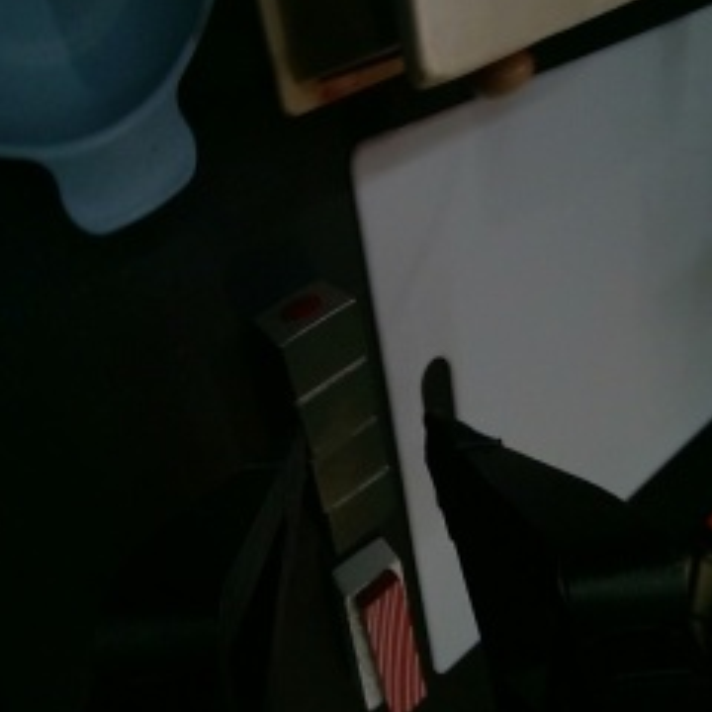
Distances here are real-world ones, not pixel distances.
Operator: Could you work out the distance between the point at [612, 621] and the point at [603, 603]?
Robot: ~3mm.
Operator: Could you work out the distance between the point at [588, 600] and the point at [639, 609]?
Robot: ~8mm.
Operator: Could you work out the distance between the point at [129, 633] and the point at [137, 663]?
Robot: ~4mm.
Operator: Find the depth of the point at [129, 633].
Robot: ~68mm.
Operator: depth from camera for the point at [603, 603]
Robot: ~71mm.
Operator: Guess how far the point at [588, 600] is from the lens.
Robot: ~71mm.
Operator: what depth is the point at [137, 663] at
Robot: ~68mm.
